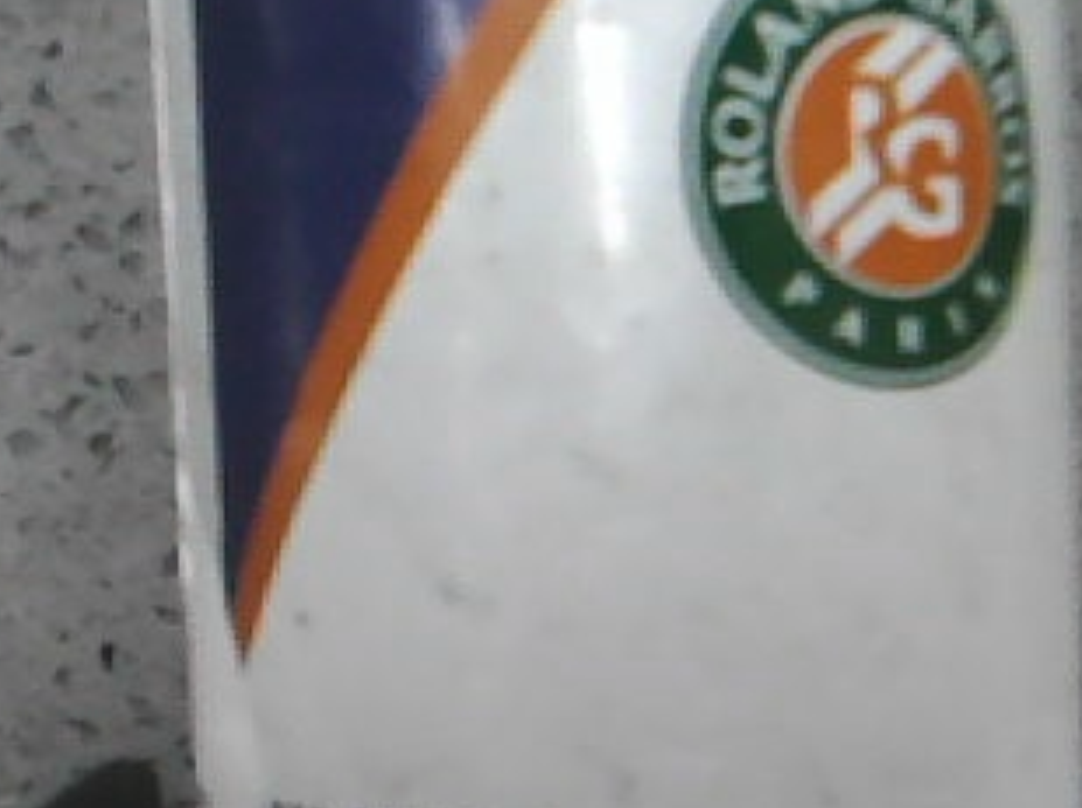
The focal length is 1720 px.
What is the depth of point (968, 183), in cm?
11.5
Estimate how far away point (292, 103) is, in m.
0.11
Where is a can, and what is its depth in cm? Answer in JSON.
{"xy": [607, 36], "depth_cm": 10.4}
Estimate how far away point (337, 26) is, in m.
0.11
